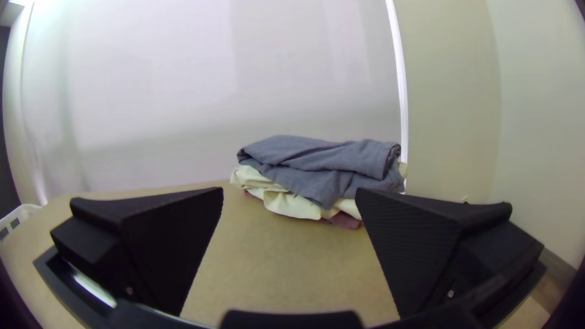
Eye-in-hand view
| the surface at <211, 256> depth from viewpoint | 254 mm |
| the surface at <203, 67> camera distance | 559 mm |
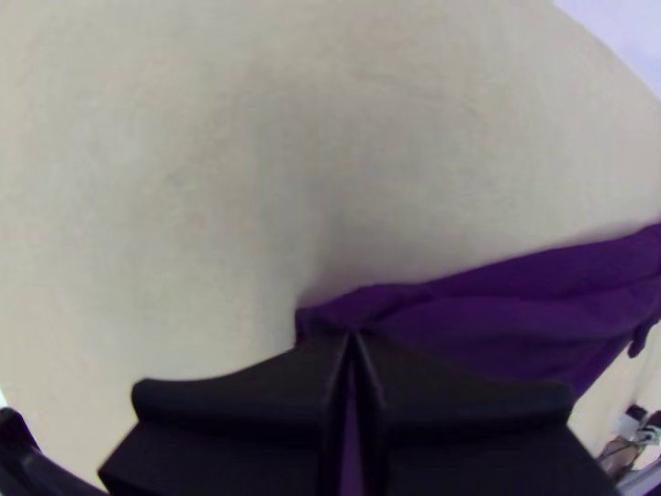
| the surface at <353, 221> depth from viewpoint | 165 mm |
| the surface at <173, 69> camera distance | 127 mm |
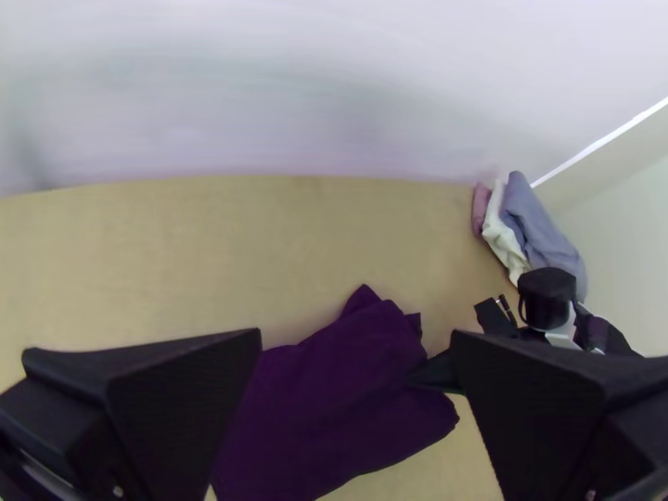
| the surface at <435, 99> depth from viewpoint | 477 mm |
| the surface at <322, 92> camera distance | 417 mm |
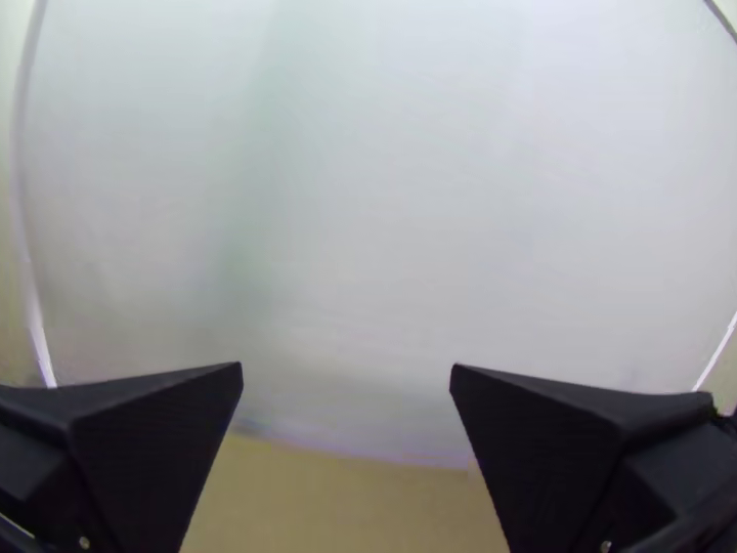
| the surface at <137, 27> depth from viewpoint | 348 mm |
| the surface at <102, 158> camera distance | 427 mm |
